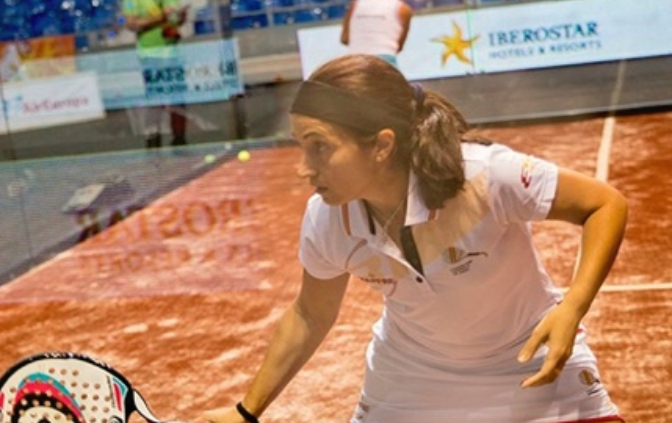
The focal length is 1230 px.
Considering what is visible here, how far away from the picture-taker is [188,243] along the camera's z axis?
7.76 meters

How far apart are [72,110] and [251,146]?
5.37 feet

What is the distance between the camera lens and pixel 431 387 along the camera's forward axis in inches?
93.8

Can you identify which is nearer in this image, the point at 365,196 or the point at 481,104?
the point at 365,196

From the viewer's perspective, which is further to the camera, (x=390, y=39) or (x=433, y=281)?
(x=390, y=39)

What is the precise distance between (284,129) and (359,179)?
8.99 metres

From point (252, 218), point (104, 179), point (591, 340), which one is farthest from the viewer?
point (104, 179)

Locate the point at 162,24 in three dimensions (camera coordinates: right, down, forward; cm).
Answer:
(-151, -163, 1062)

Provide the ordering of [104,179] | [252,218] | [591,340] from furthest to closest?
[104,179], [252,218], [591,340]

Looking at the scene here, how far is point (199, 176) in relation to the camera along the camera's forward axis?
34.1ft

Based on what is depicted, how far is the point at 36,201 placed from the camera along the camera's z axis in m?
9.32

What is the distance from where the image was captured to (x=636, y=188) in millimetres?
7520

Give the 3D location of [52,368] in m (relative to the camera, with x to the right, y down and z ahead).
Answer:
(-0.57, 0.32, 2.45)

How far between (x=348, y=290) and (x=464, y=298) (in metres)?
3.70

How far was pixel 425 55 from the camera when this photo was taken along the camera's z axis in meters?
11.2

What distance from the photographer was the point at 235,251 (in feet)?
23.6

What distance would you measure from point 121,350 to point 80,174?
4934 millimetres

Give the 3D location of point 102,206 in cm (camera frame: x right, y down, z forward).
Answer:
(-176, -4, 918)

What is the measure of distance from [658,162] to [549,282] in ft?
20.2

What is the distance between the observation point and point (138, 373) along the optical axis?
202 inches

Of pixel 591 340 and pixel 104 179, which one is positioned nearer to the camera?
pixel 591 340

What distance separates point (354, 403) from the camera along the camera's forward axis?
4.44 metres

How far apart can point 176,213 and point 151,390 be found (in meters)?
4.05
